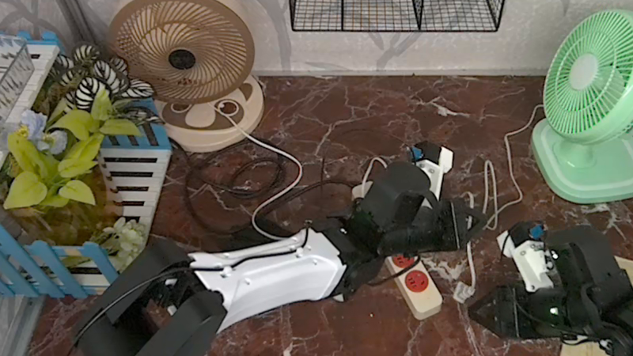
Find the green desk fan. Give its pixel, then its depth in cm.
(607, 84), 85.7 cm
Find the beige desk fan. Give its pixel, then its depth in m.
(187, 43), 0.938 m
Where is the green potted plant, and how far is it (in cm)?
(65, 191), 75.1 cm
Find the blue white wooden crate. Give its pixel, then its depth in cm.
(35, 178), 75.6 cm
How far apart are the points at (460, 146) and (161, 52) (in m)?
0.567
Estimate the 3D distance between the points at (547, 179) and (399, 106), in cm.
31.8
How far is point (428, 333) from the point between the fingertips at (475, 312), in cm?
10.5
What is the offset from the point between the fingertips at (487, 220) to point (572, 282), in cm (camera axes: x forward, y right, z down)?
-15.5, 6.4, 4.6
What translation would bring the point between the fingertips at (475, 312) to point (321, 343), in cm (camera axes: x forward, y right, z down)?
6.3, -22.0, 6.8
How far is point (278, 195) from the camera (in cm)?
103.9
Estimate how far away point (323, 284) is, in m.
0.613
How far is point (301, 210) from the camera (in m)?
1.023
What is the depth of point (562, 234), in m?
0.695
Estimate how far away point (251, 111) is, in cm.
115.1
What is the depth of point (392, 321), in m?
0.900
